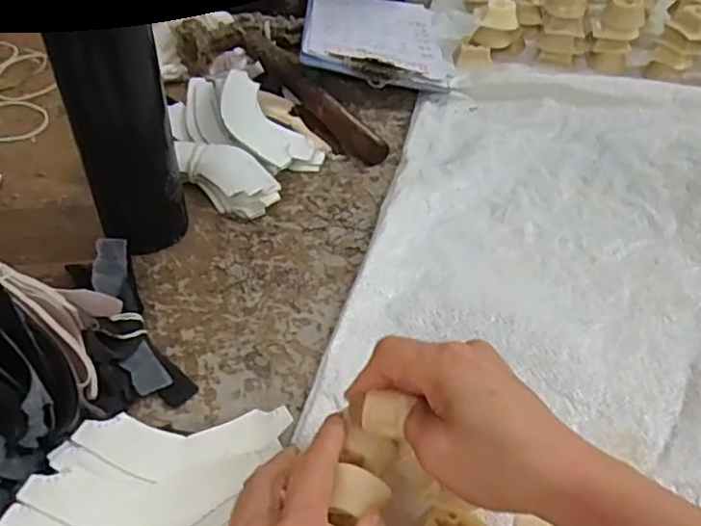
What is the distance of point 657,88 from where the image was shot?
60.4 centimetres

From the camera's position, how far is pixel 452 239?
1.642 ft

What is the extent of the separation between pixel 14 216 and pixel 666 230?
519 mm

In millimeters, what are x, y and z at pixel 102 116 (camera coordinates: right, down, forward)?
(-159, -94, 415)

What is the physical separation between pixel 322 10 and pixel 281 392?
1.572 feet

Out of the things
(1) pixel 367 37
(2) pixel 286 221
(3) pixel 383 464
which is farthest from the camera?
(1) pixel 367 37

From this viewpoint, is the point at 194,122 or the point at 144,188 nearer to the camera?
the point at 144,188

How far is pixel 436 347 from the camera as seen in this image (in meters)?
0.297

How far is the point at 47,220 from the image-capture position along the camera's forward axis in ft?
1.704

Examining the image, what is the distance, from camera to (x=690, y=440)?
374mm

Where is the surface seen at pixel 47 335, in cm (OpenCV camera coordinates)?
(-16.9, 4.1, 36.0)

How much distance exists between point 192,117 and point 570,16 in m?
0.405

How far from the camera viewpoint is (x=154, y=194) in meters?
0.461

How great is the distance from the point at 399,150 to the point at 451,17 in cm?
28.1

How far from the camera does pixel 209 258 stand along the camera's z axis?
1.594ft

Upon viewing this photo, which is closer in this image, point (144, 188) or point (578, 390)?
point (578, 390)

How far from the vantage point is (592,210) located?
1.733 ft

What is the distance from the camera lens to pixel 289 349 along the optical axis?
42.5cm

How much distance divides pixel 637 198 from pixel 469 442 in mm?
352

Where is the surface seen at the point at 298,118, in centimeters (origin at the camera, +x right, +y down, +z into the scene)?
(-5.0, -13.7, 61.2)

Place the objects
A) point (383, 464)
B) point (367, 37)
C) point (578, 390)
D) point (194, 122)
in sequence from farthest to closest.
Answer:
point (367, 37)
point (194, 122)
point (578, 390)
point (383, 464)

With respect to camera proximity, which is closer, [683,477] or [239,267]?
[683,477]

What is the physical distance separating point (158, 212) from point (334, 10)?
0.375 metres
